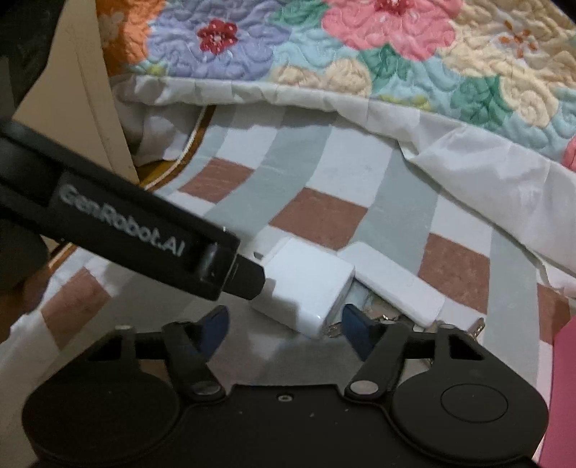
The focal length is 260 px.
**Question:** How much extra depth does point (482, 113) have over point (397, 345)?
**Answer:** 97 mm

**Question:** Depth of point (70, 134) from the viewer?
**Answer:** 203 mm

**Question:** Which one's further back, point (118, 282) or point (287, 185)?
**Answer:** point (287, 185)

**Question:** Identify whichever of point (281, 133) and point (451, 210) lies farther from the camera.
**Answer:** point (281, 133)

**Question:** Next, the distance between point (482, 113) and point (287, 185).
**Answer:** 215 mm

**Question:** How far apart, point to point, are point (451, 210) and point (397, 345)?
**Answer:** 218 mm

